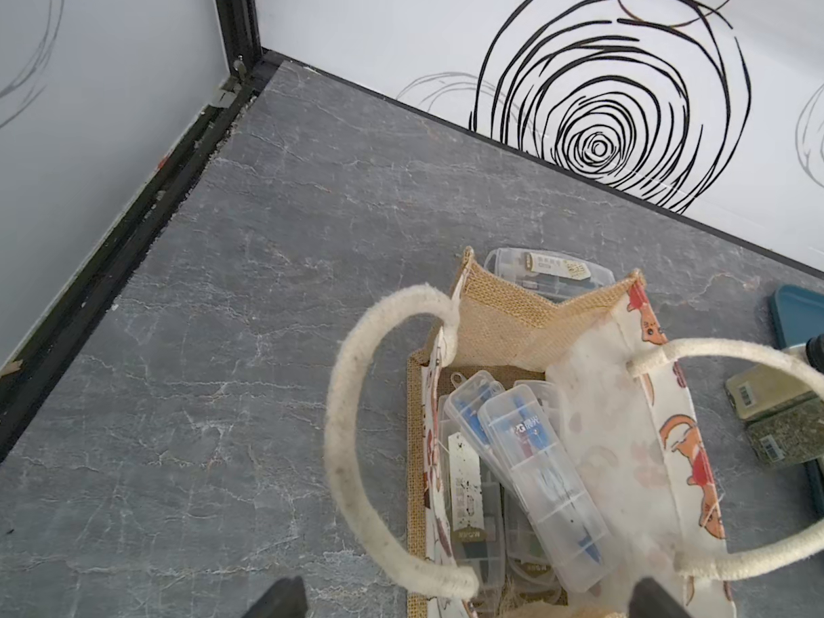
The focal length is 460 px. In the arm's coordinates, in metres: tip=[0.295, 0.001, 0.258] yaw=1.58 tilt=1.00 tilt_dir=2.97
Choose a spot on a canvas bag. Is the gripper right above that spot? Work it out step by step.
Canvas bag: pixel (595, 343)
Where the gripper would land: (369, 600)
Gap right in the image ≈ 0.138 m
Gap up in the image ≈ 0.152 m
Image right, in the arm's axes = (cos(yaw), sin(yaw)) = (cos(1.58), sin(1.58)) = (-0.009, 1.000)
Image up, in the arm's axes = (-sin(yaw), cos(yaw)) = (-1.000, -0.009)
Move = gap right × image right + gap up × image up = 0.138 × (-0.009, 1.000) + 0.152 × (-1.000, -0.009) = (-0.153, 0.137) m
Target = tip + move = (0.295, 0.001) + (-0.153, 0.137) = (0.142, 0.138) m
Distance to move = √((-0.153)² + 0.137²) = 0.205 m
Lined up (within 0.02 m)? 0.205 ≥ 0.02, so no
